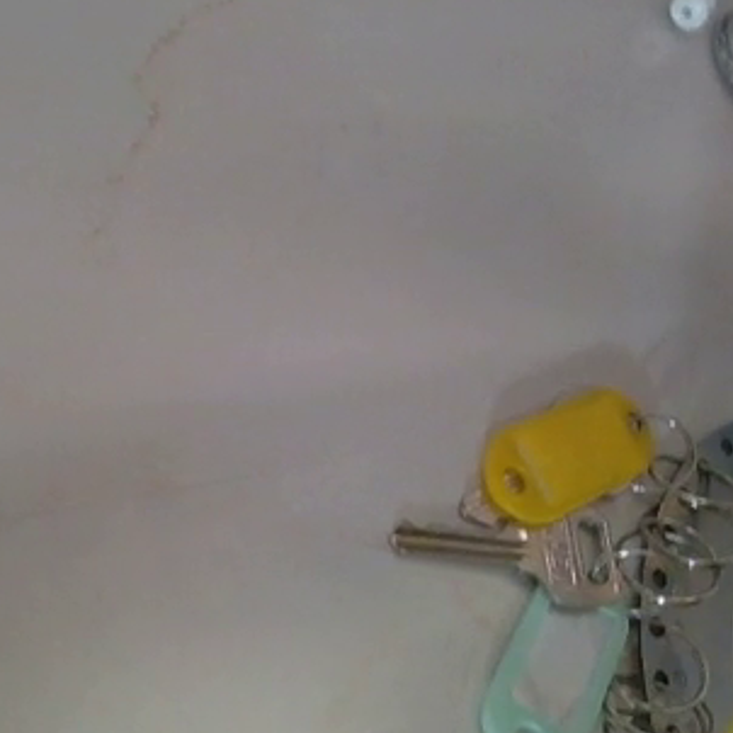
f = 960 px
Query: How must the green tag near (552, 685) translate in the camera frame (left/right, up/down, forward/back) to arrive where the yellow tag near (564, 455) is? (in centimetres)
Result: 0.5cm to the right / 4.7cm up / 1.1cm forward
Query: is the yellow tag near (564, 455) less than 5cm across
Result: yep
